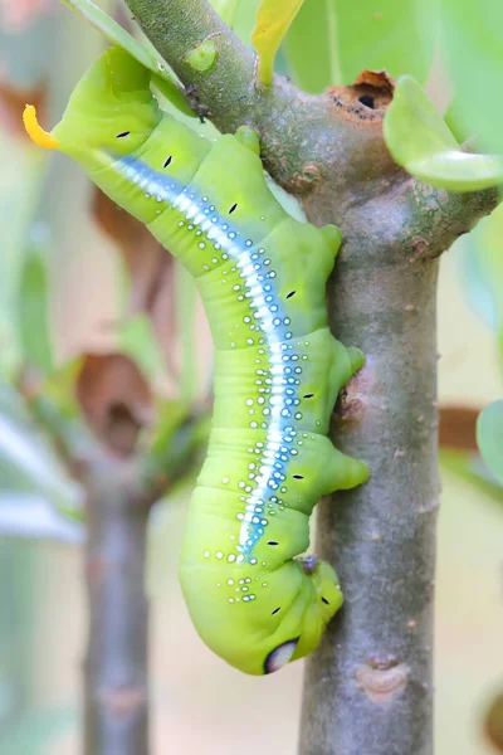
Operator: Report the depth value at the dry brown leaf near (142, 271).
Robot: Around 18.2 cm.
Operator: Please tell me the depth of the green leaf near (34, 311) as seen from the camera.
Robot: It's about 18.4 cm away.
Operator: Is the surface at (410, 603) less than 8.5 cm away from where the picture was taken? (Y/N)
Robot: N
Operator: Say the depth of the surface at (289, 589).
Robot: Estimated at 13.6 cm.
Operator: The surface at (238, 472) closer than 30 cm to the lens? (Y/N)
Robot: Y
